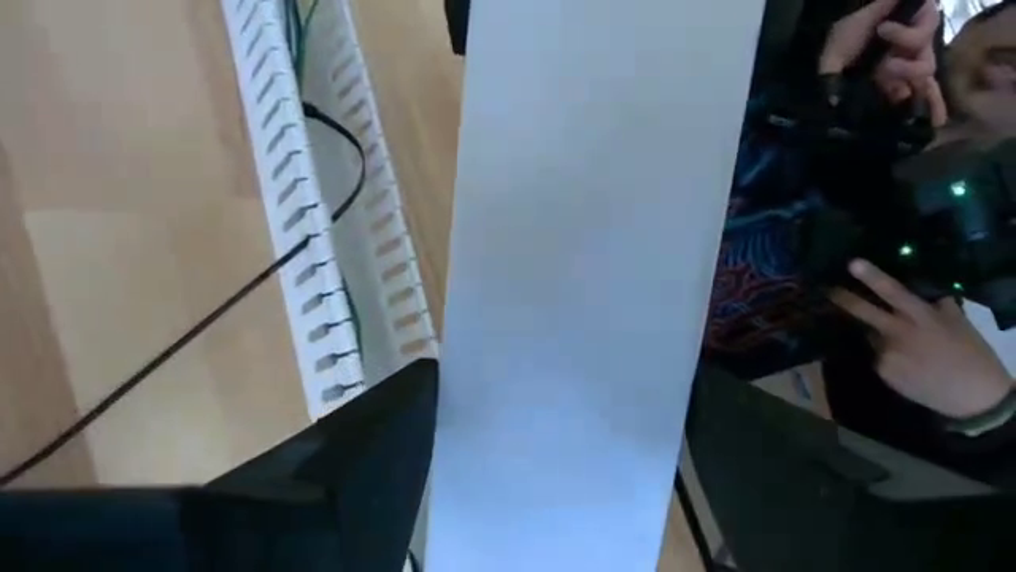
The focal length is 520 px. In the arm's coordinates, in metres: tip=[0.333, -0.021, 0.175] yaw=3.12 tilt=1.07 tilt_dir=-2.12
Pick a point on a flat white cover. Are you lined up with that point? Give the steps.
Flat white cover: at (596, 239)
Going straight down, the gripper lands at: (560, 380)
Error right in the picture: about -0.016 m, ignoring height (the point only appears right of the landing spot because of the viewpoint)
Error up in the picture: about 0.016 m
Picture right, in the arm's axes = (cos(yaw), sin(yaw)) = (cos(3.12), sin(3.12)) = (-1.000, 0.022)
Picture up, in the arm's axes = (-sin(yaw), cos(yaw)) = (-0.022, -1.000)
Move = error right * picture right + error up * picture up = -0.016 * (-1.000, 0.022) + 0.016 * (-0.022, -1.000) = (0.016, -0.016) m
Goal = tip + move = (0.333, -0.021) + (0.016, -0.016) = (0.349, -0.037) m
Length of the move = sqrt(0.016^2 + (-0.016)^2) = 0.023 m
Lined up (within 0.02 m)? 0.023 >= 0.02, so no
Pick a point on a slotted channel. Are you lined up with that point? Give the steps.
Slotted channel: at (326, 294)
Going straight down, the gripper lands at: (560, 380)
Error right in the picture: about -0.004 m
Error up in the picture: about 0.073 m
Picture right, in the arm's axes = (cos(yaw), sin(yaw)) = (cos(3.12), sin(3.12)) = (-1.000, 0.022)
Picture up, in the arm's axes = (-sin(yaw), cos(yaw)) = (-0.022, -1.000)
Move = error right * picture right + error up * picture up = -0.004 * (-1.000, 0.022) + 0.073 * (-0.022, -1.000) = (0.002, -0.073) m
Goal = tip + move = (0.333, -0.021) + (0.002, -0.073) = (0.335, -0.094) m
Length of the move = sqrt(0.002^2 + (-0.073)^2) = 0.073 m
Lined up (within 0.02 m)? 0.073 >= 0.02, so no
